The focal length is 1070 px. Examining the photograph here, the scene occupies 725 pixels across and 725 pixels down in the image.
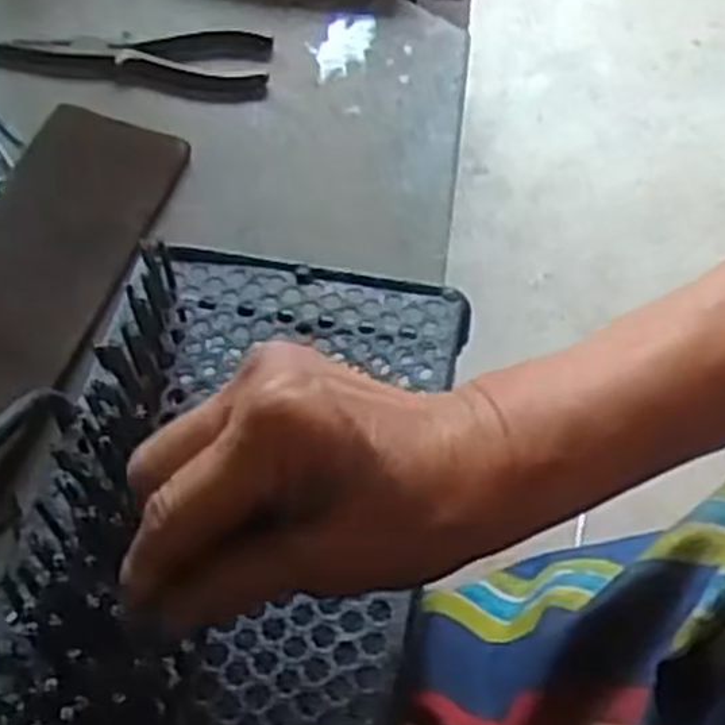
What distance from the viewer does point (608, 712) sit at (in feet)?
1.41

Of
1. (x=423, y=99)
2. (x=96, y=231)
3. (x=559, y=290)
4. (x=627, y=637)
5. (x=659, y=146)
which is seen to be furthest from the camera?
(x=659, y=146)

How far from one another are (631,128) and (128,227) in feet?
3.21

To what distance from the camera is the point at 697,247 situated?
1.25 metres

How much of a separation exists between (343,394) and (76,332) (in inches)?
10.80

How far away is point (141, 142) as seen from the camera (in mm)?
613

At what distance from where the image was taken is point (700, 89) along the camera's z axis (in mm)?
1444

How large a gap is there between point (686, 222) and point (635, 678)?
0.95 metres

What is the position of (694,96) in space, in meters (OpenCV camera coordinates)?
(0.452, -0.362, 1.436)

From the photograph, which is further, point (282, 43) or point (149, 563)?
point (282, 43)

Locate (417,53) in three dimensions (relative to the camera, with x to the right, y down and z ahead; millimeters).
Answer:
(36, -200, 681)

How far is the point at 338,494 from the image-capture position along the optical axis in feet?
0.99

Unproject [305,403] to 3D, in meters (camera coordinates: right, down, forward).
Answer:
(-0.016, 0.011, 0.296)

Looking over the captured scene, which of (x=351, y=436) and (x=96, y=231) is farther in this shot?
(x=96, y=231)

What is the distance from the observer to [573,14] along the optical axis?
1.54 m

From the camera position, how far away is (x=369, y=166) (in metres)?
0.62

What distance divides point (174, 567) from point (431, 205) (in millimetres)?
343

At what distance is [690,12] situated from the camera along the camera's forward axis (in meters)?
1.53

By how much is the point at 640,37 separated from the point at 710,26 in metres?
0.11

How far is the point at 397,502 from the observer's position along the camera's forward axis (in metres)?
0.30

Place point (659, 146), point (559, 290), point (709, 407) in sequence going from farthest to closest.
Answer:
point (659, 146) → point (559, 290) → point (709, 407)

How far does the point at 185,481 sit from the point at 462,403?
0.295ft

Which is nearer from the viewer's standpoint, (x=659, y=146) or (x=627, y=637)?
(x=627, y=637)
